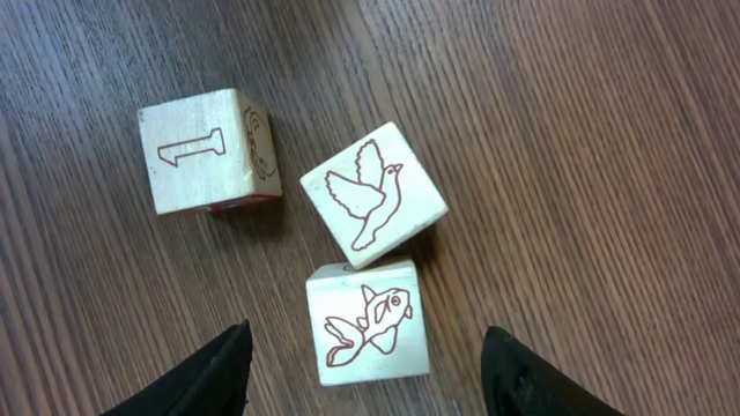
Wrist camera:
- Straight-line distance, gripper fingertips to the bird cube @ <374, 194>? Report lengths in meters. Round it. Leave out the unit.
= 0.04
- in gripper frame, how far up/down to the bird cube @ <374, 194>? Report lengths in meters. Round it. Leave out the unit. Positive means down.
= -0.03
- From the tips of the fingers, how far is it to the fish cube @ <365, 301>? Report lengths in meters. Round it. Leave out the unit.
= 0.01
